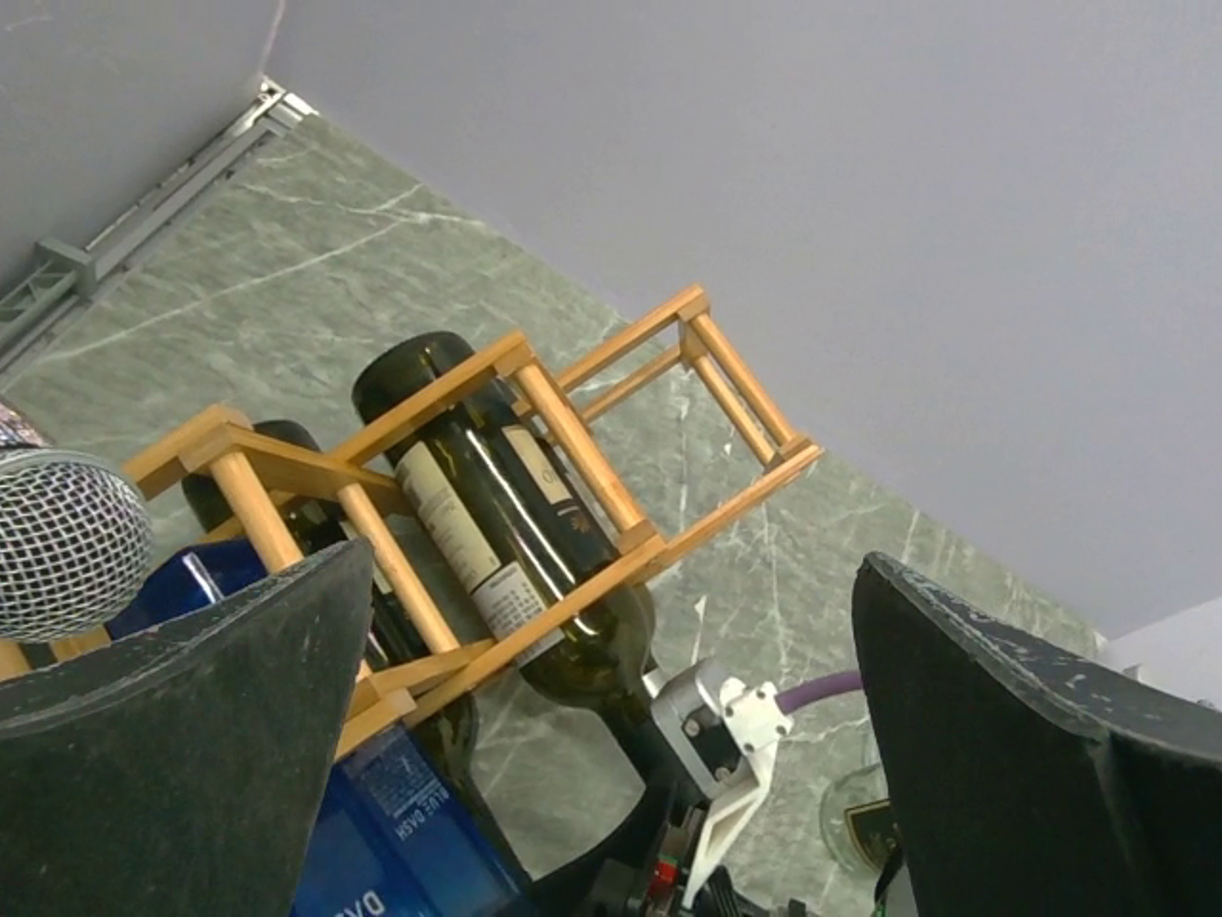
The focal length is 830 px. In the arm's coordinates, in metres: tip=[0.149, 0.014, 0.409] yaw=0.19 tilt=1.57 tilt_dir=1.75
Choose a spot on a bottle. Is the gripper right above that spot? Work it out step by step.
Bottle: pixel (520, 539)
Where the gripper would land: (190, 913)
Error right in the image ≈ 0.074 m
Error up in the image ≈ 0.151 m
Image right, in the arm's axes = (cos(yaw), sin(yaw)) = (cos(0.19), sin(0.19)) = (0.982, 0.189)
Image up, in the arm's axes = (-sin(yaw), cos(yaw)) = (-0.189, 0.982)
Move = error right * image right + error up * image up = 0.074 * (0.982, 0.189) + 0.151 * (-0.189, 0.982) = (0.044, 0.162) m
Target = tip + move = (0.149, 0.014) + (0.044, 0.162) = (0.193, 0.176) m
Distance to move = sqrt(0.044^2 + 0.162^2) = 0.168 m
Lined up (within 0.02 m)? 0.168 >= 0.02, so no
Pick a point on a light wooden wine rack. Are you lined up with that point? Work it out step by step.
Light wooden wine rack: pixel (291, 478)
Where the gripper would land: (190, 913)
Error right in the image ≈ -0.039 m (measured in the arm's xy plane; from this camera angle, the point appears right of the landing spot)
Error up in the image ≈ 0.132 m
Image right, in the arm's axes = (cos(yaw), sin(yaw)) = (cos(0.19), sin(0.19)) = (0.982, 0.189)
Image up, in the arm's axes = (-sin(yaw), cos(yaw)) = (-0.189, 0.982)
Move = error right * image right + error up * image up = -0.039 * (0.982, 0.189) + 0.132 * (-0.189, 0.982) = (-0.063, 0.122) m
Target = tip + move = (0.149, 0.014) + (-0.063, 0.122) = (0.086, 0.136) m
Distance to move = sqrt((-0.063)^2 + 0.122^2) = 0.137 m
Lined up (within 0.02 m)? 0.137 >= 0.02, so no
